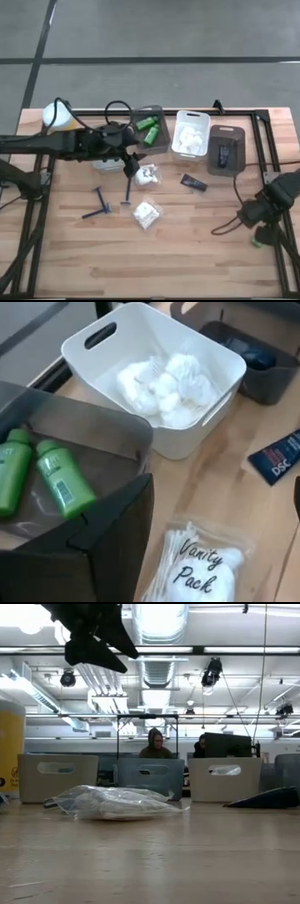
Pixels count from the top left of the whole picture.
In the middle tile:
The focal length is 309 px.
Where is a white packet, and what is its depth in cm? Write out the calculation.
Pixel: (199, 564)
Edge pixels: (160, 558), (236, 585)
Apparent size = sqrt((236 - 160)^2 + (585 - 558)^2) = 81 px
Physical size: about 7.5 cm
Depth = focal length * physical size / apparent size = 309 * 7.5 / 81 = 28.6 cm
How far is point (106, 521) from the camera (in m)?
0.070
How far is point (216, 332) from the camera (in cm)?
51.3
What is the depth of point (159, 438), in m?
0.338
